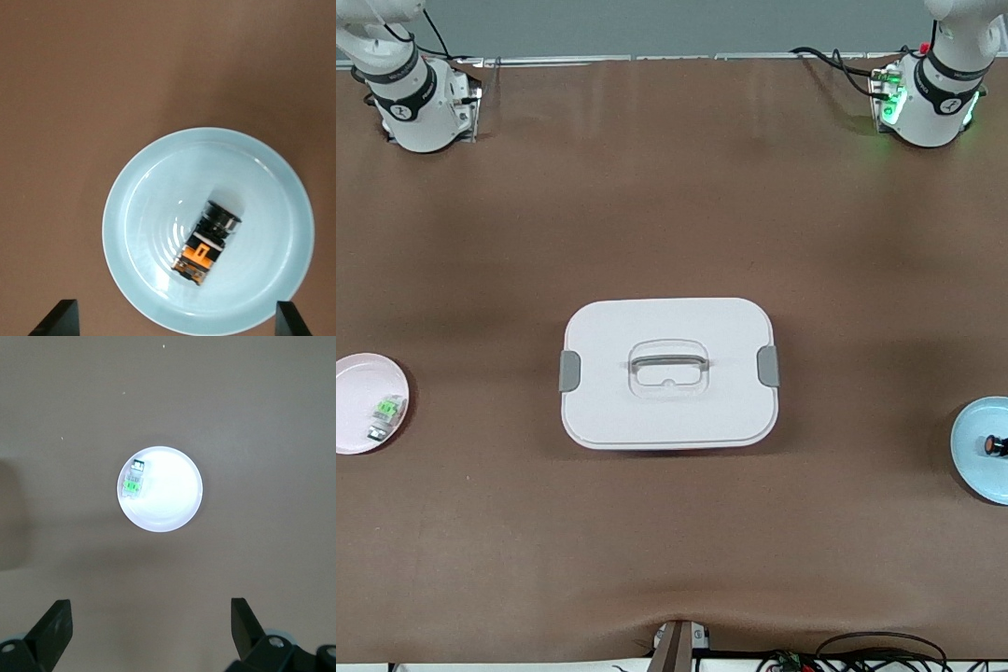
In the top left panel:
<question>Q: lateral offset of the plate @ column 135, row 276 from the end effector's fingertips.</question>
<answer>left 1.9 in</answer>
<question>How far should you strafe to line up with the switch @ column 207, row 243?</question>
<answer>right 0.7 in</answer>
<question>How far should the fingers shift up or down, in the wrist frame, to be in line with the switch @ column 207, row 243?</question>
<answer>up 0.5 in</answer>
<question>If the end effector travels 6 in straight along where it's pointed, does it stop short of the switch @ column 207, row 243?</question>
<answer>no</answer>
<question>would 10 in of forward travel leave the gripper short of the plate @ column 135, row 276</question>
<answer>no</answer>
